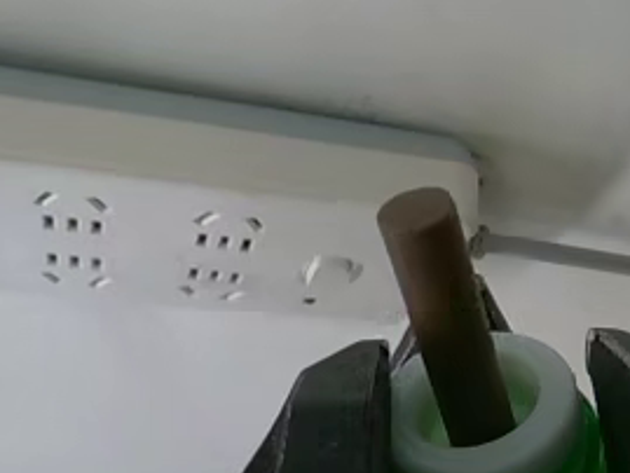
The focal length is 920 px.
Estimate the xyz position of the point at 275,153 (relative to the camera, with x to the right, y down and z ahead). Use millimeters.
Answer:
(-10, -22, 247)

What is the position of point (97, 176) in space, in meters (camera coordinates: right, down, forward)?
(-0.055, -0.015, 0.242)

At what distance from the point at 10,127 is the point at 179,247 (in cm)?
5.8

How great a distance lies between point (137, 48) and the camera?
23.7 cm

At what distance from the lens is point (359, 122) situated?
0.258 metres

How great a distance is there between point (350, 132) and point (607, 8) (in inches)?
3.05

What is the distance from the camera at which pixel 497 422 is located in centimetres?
9.0

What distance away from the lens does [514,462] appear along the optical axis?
0.275 feet

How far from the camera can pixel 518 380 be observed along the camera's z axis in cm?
9.3

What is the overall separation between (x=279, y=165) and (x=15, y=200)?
0.231 ft

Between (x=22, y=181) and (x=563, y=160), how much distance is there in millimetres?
150

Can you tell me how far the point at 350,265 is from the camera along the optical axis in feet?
0.916

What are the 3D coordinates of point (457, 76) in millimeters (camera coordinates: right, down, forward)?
(38, -42, 237)

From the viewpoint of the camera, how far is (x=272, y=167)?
247 millimetres

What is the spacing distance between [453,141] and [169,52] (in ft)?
0.268

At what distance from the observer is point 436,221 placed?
8.3cm

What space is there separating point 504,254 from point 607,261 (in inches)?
1.45

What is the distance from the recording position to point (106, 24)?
0.230 m
